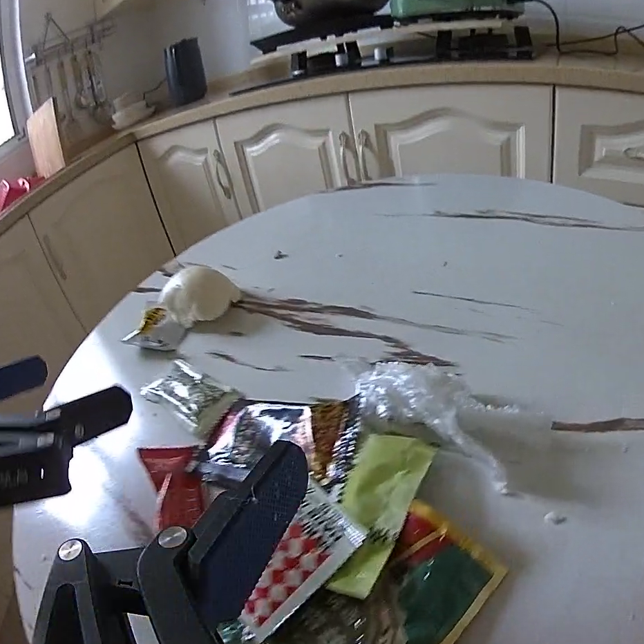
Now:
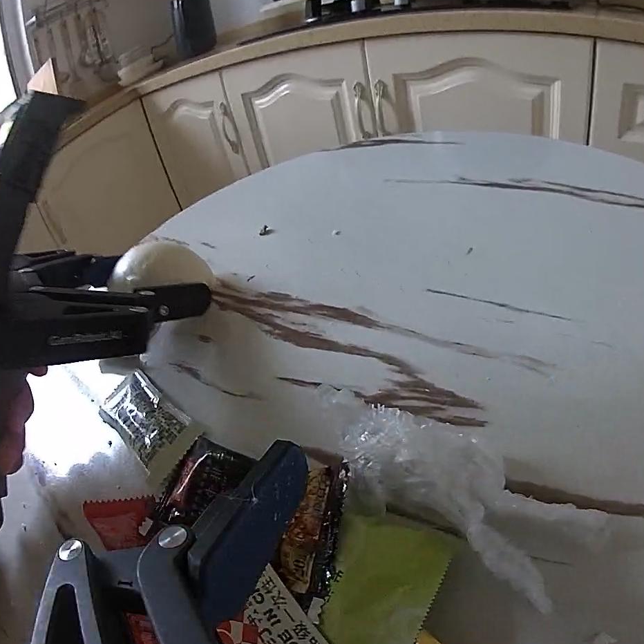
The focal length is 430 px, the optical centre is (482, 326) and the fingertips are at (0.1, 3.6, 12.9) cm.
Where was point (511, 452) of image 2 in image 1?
[480, 392]
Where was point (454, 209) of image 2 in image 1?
[432, 236]
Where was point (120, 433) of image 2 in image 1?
[166, 402]
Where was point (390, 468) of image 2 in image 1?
[392, 394]
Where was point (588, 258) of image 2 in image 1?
[538, 265]
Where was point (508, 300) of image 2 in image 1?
[476, 296]
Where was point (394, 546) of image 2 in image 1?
[394, 445]
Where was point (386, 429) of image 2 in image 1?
[388, 371]
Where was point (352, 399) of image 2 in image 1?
[359, 365]
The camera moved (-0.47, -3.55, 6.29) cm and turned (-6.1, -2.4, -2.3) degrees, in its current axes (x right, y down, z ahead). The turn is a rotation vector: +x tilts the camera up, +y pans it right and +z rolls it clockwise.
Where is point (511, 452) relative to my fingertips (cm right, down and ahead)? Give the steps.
In image 1: (480, 392)
Lens distortion: small
Without the rotation = (480, 392) rotated by (6.1, 2.4, 2.3) degrees = (496, 346)
Parallax in y = 346 - 452 = -106 px
Pixels from centre = 346 - 326 = 20 px
Depth = (focal length * move down - pixels from centre * move ahead) / parallax = (430 * (-3.55) - 20 * 6.29) / (-106) = (-1526.5 - 125.8) / (-106) = -1652.3 / (-106) = 15.6 cm
Right of the camera ≈ 1.1 cm
Down from the camera ≈ 4.8 cm
Offset = (right, down, depth) - fingertips = (1.1, 4.8, 15.6) - (0.1, 3.6, 12.9) = (1.0, 1.2, 2.7) cm
Between the fingers? no
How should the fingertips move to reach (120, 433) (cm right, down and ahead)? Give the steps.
In image 1: (166, 402)
Lens distortion: too large to triangulate
Depth ≈ 15.1 cm
Right of the camera ≈ -18.0 cm
Down from the camera ≈ 5.3 cm
Offset = (right, down, depth) - fingertips = (-18.0, 5.3, 15.1) - (0.1, 3.6, 12.9) = (-18.1, 1.7, 2.2) cm
Between the fingers? no
